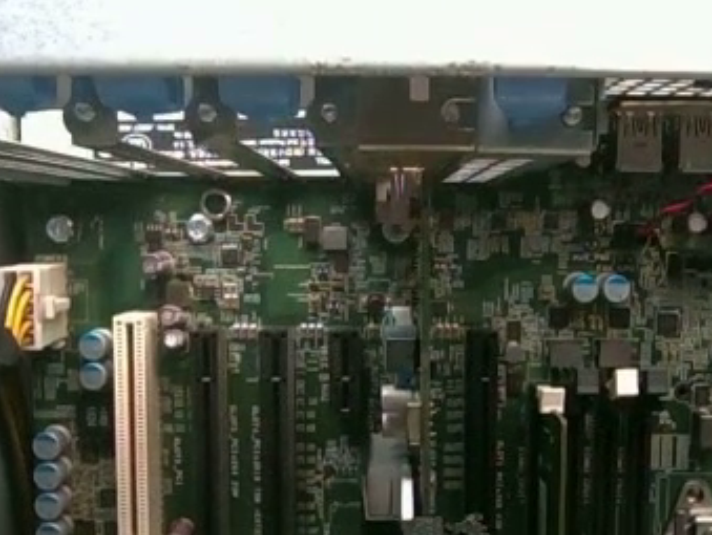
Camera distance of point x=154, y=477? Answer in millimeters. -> 249 mm.
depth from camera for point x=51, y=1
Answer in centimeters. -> 9.9 cm.
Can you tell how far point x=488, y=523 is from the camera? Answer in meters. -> 0.248 m.
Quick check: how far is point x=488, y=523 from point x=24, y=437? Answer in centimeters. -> 14.2 cm.
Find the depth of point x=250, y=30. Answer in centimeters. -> 9.9 cm.
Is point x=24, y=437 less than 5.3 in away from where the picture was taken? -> No.
